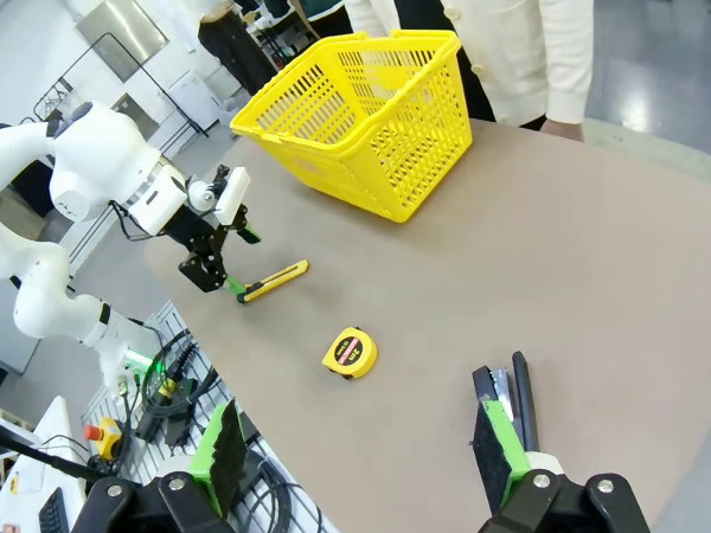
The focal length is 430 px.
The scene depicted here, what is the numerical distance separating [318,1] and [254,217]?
4.792ft

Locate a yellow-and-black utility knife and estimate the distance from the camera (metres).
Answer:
(273, 282), 0.690 metres

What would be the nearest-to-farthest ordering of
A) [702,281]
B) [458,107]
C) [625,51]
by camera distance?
[702,281] < [458,107] < [625,51]

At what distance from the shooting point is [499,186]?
22.63 inches

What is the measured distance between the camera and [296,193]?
824mm

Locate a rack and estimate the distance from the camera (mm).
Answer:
(316, 528), 566 mm

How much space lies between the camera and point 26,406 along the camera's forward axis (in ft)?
10.45

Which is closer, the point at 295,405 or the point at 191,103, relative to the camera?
the point at 295,405

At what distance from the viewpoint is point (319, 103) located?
2.535 ft

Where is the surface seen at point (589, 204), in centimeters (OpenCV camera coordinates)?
(29.5, -8.0, 48.4)

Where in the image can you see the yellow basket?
(365, 114)

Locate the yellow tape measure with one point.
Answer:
[350, 353]

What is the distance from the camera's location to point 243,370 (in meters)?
0.62

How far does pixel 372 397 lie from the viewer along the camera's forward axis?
492mm

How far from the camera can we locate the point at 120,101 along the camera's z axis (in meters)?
3.60

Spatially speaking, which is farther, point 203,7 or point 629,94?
point 203,7

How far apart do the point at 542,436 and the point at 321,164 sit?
1.445ft

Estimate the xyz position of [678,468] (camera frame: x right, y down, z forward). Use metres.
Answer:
(0.294, 0.181, 0.279)

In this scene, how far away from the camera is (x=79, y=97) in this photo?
10.851ft

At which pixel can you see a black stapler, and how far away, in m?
(519, 402), 0.376 m

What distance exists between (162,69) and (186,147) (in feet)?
2.92

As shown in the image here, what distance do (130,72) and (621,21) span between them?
164.79 inches
